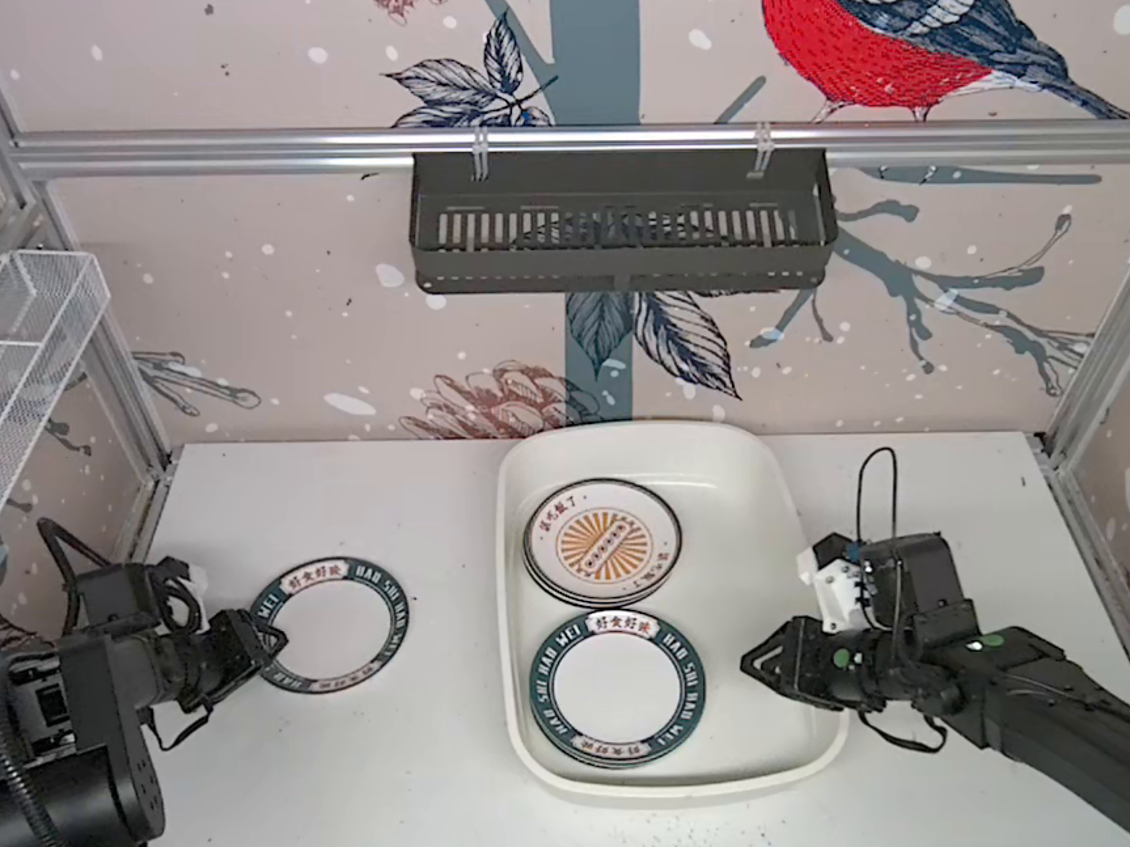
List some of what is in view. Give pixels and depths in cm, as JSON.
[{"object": "large orange sunburst plate", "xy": [595, 541], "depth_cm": 110.8}, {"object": "green rim plate beside bin", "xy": [621, 687], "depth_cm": 98.8}]
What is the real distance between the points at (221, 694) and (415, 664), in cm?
20.8
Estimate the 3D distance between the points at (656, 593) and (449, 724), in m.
0.266
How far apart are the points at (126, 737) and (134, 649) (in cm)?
19.2
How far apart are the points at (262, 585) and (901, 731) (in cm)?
71.1
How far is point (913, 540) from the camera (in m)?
0.728
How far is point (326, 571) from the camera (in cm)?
110.2
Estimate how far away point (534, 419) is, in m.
1.255
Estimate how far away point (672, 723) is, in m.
0.953
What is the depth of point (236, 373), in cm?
120.2
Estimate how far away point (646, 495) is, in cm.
115.3
